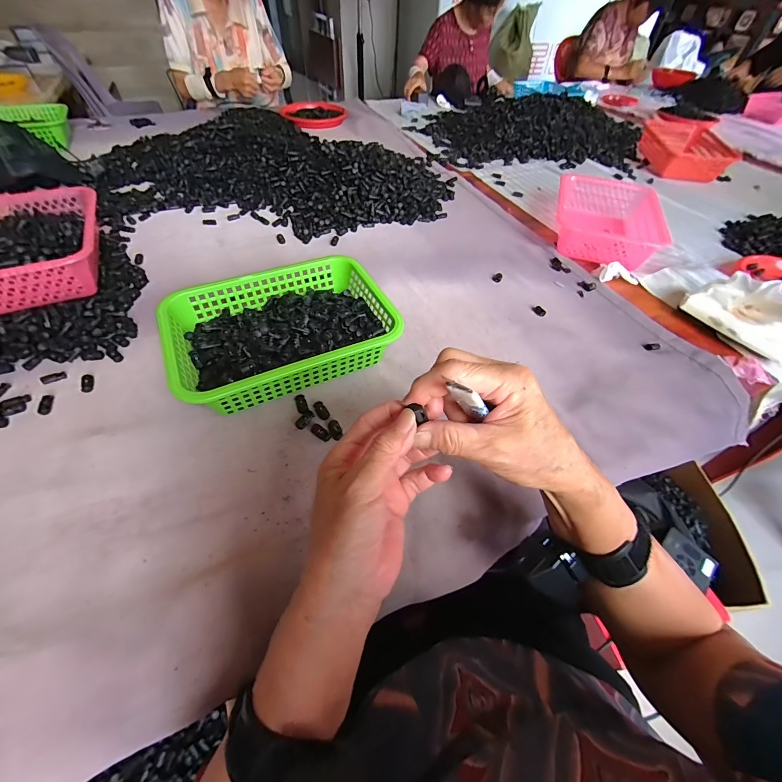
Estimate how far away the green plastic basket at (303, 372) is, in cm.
51.2
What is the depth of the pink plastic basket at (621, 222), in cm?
82.7
